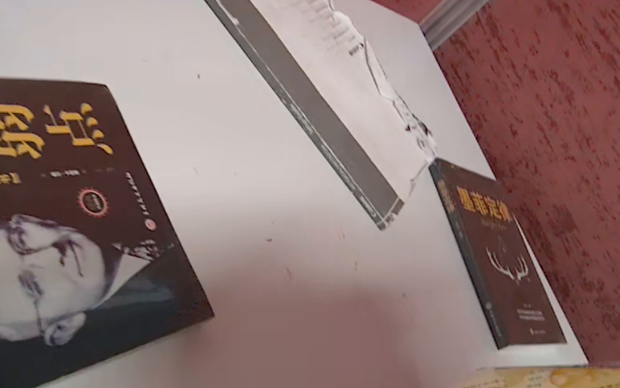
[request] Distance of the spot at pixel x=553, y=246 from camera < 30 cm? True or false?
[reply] False
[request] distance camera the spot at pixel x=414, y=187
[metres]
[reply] 0.59 m
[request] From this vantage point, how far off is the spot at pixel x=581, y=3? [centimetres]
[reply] 78 cm
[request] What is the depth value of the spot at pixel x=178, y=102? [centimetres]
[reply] 39 cm
